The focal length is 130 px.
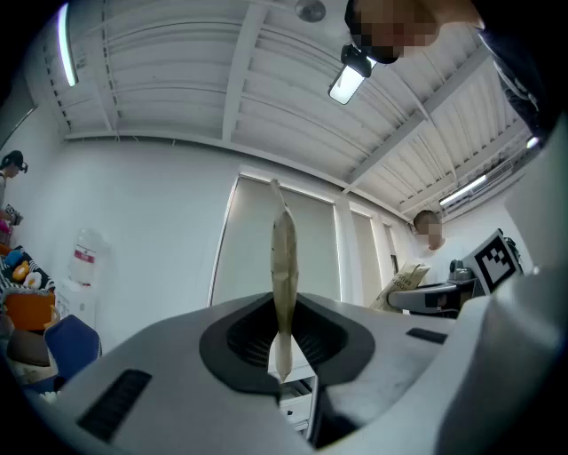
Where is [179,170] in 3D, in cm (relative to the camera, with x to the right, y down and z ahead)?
(-123.4, -67.4, 127.2)

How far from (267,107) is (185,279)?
6.415 ft

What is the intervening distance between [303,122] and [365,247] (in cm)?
221.2

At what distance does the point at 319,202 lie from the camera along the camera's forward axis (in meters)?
2.140

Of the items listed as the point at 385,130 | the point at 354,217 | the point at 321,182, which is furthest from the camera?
the point at 354,217

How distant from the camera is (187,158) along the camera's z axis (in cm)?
136.7

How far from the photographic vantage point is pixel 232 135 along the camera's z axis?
4.705 ft

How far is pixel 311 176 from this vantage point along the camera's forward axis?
2.041m

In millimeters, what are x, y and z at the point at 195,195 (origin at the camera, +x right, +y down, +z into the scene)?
(-936, -331, 1243)

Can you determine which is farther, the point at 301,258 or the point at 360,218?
the point at 360,218

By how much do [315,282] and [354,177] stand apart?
1.739 metres

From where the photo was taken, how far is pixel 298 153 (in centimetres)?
179.9

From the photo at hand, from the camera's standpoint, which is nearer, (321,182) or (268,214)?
(268,214)

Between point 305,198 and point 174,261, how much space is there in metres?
1.845

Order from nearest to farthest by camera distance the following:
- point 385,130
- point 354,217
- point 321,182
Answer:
point 385,130, point 321,182, point 354,217

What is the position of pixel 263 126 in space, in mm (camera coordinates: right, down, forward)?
(-272, -1278, 1455)

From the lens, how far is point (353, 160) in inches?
72.03

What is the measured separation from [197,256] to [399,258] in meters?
3.789

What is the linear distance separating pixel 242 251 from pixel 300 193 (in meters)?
1.230

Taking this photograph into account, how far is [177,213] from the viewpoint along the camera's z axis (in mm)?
1102

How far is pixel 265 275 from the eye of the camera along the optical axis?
1388 millimetres

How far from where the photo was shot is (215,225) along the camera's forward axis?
121.0 centimetres

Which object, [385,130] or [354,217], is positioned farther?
[354,217]
